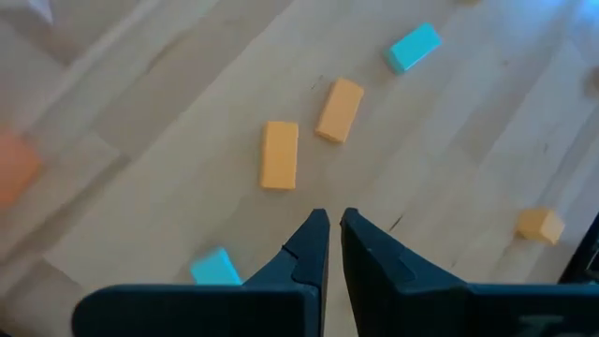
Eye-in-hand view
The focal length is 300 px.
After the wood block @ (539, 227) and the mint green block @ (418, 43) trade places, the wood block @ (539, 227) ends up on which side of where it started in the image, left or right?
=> left
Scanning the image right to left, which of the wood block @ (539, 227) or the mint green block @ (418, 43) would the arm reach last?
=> the mint green block
